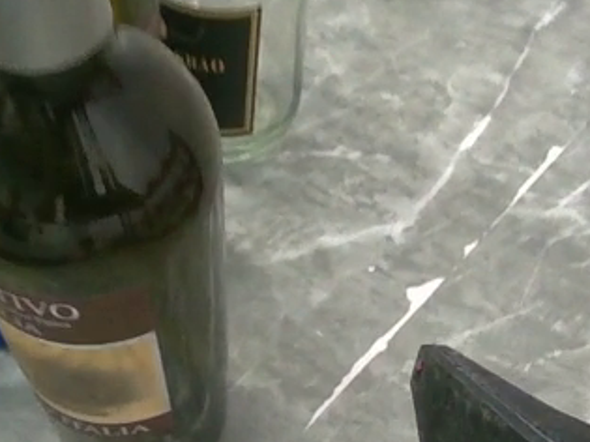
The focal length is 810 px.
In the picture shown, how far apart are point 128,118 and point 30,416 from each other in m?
0.22

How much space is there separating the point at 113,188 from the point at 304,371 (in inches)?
8.25

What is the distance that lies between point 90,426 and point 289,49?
20.6 centimetres

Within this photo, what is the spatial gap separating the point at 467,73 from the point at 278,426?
24.2 centimetres

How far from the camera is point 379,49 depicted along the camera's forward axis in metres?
0.49

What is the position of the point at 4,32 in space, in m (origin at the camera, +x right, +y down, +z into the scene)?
(-0.056, -0.036, 0.153)

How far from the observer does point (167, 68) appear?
19.1 cm

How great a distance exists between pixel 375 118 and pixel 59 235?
0.30 metres

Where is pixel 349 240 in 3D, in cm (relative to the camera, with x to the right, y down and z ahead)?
(2.6, 1.0, 41.4)

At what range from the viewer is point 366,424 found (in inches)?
14.09

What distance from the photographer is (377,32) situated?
0.50 meters

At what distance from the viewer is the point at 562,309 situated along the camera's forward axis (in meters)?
0.40

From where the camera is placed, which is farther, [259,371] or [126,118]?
[259,371]

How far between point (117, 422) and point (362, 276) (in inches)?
6.96

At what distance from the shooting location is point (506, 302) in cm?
39.9

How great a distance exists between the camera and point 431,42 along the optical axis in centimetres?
50.0

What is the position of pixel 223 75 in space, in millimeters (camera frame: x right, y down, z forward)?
(-34, -66, 373)

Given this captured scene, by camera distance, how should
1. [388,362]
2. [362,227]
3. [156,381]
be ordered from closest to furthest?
[156,381]
[388,362]
[362,227]

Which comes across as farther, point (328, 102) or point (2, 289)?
point (328, 102)

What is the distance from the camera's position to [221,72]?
0.37 metres

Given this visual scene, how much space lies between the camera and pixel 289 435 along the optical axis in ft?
1.16

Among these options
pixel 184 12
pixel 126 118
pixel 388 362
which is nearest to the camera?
pixel 126 118
